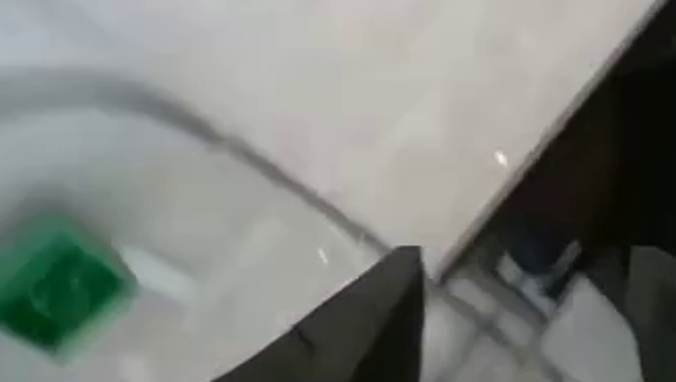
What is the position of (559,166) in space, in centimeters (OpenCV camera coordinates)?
(12.8, -1.4, 37.0)

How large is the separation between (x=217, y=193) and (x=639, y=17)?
0.249m

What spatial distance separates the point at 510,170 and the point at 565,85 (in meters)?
0.054

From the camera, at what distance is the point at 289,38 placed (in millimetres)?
238

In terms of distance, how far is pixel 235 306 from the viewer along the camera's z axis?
0.290 metres

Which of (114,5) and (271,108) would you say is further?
(271,108)

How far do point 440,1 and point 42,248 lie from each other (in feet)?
0.548

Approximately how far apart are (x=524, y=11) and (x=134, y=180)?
18.1cm

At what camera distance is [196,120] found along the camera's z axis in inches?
9.31

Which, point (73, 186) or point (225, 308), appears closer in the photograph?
point (73, 186)

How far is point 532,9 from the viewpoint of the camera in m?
0.297

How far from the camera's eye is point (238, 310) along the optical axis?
0.292m

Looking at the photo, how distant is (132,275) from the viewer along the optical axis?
0.254m

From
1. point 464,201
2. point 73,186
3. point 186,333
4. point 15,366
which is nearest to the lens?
point 73,186

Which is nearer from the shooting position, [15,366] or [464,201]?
[15,366]

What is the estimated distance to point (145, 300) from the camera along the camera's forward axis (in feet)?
0.865

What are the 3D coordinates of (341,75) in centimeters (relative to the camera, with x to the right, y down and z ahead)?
(0.2, -4.5, 25.8)

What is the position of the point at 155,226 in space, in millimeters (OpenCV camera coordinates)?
(-63, 12, 249)

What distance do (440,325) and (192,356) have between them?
0.156 metres

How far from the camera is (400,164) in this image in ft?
0.992

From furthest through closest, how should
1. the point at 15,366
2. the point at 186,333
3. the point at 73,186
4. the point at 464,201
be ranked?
the point at 464,201, the point at 186,333, the point at 15,366, the point at 73,186

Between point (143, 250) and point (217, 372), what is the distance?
79 mm

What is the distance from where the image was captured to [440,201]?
1.091ft
